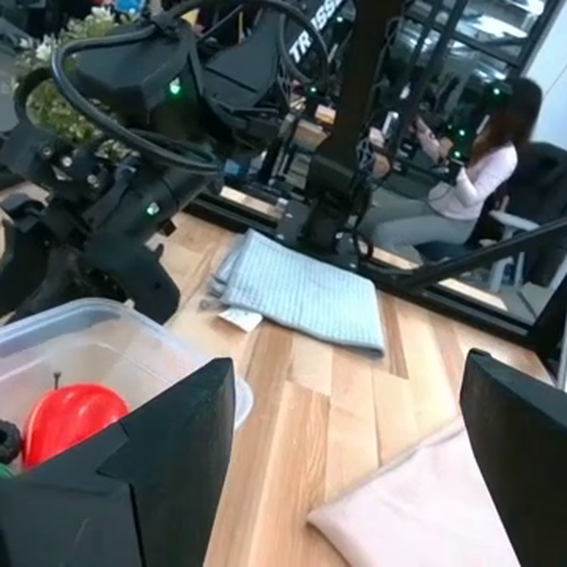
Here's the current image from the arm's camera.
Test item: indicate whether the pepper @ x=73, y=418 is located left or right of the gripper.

left

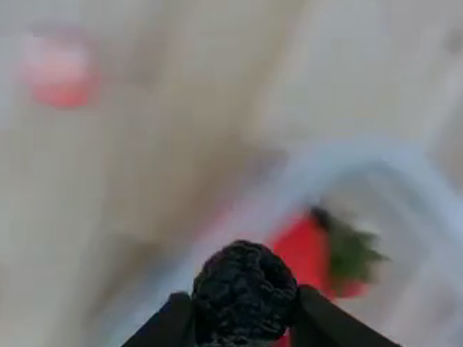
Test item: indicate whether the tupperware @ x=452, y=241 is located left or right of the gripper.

right

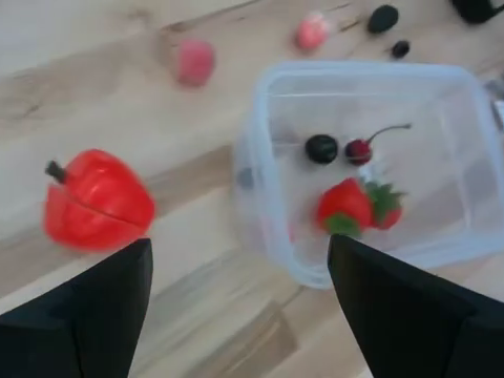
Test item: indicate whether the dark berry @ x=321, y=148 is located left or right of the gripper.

right

